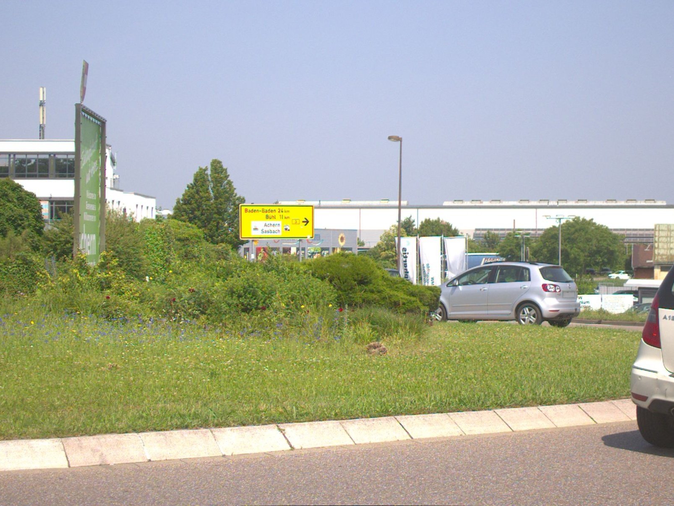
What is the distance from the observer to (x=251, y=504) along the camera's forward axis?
779 cm

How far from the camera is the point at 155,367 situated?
13.1 m

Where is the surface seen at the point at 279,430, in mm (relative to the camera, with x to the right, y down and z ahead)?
(-394, 1197, 9814)

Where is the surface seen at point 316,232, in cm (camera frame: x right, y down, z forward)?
(-67, -67, 4656)

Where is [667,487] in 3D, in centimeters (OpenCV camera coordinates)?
(199, 140, 869)

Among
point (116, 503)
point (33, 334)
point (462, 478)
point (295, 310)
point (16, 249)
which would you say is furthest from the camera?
point (16, 249)

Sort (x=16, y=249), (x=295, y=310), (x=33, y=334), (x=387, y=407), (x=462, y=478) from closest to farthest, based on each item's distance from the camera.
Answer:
(x=462, y=478) → (x=387, y=407) → (x=33, y=334) → (x=295, y=310) → (x=16, y=249)

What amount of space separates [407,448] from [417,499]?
191 centimetres

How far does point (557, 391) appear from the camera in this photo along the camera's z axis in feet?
40.3

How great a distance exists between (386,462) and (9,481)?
7.79 ft

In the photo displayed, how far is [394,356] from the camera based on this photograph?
1529 cm

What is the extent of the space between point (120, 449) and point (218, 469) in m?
0.68

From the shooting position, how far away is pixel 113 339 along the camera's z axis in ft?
46.6

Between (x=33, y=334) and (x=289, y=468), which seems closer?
(x=289, y=468)

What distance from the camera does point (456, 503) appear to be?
7.96 meters

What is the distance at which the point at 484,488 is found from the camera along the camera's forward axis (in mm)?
8538

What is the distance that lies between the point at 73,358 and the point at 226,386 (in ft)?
7.60

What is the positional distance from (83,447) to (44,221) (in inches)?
1939

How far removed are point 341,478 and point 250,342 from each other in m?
6.30

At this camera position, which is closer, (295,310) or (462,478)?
(462,478)

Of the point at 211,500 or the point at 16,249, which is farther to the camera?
the point at 16,249

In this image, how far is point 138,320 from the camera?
16095 millimetres

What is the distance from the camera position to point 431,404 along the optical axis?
11.2 m
